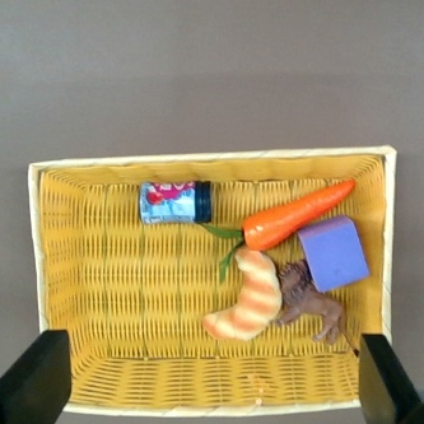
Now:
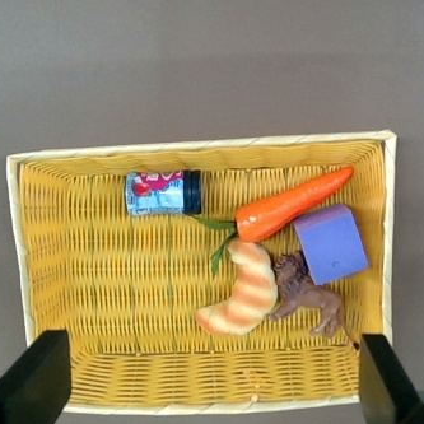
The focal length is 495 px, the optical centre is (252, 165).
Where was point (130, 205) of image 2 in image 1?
[144, 213]
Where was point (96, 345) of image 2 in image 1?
[105, 349]
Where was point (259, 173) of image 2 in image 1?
[265, 185]
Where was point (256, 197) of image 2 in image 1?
[263, 208]
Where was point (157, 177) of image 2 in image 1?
[170, 187]
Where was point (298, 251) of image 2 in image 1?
[302, 260]
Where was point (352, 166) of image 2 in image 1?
[354, 179]
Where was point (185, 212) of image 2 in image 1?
[195, 220]
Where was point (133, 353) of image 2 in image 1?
[141, 357]
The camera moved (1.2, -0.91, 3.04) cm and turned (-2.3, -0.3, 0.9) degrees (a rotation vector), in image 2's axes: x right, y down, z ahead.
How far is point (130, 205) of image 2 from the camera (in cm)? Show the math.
In image 1: (144, 213)
Lens distortion: small
Without the rotation = (144, 213) rotated by (2.3, 0.3, -0.9) degrees = (148, 195)
Parallax in x = 148 − 130 = 18 px
Pixels from centre = 148 − 252 = -104 px
Depth = (focal length × move right − pixels from centre × move ahead) ÷ parallax = (495 × 1.2 − (-104) × 3.04) ÷ 18 = (594 − (-316.16)) ÷ 18 = 910.16 ÷ 18 = 50.6 cm
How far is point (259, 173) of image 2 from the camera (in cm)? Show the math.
In image 1: (265, 185)
Lens distortion: small
Without the rotation = (265, 185) rotated by (2.3, 0.3, -0.9) degrees = (268, 165)
Parallax in x = 268 − 259 = 9 px, too small to triangulate
Depth ≈ 55.4 cm
